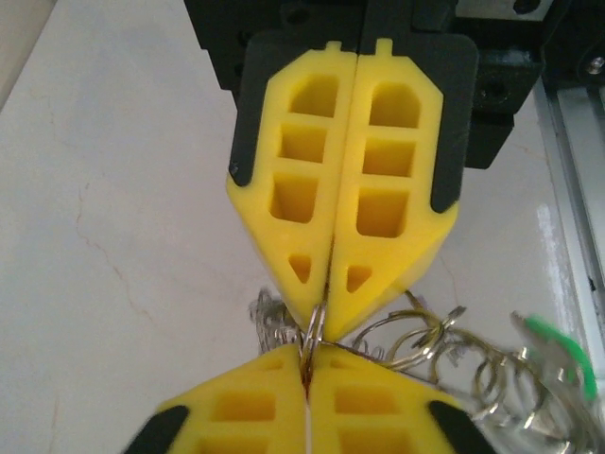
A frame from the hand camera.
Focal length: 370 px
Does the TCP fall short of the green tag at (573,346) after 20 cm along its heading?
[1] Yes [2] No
[2]
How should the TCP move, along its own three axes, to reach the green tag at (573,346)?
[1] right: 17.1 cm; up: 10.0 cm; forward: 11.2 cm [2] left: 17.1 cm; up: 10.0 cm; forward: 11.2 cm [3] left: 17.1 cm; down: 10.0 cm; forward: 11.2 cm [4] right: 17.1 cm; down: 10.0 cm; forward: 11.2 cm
[4]
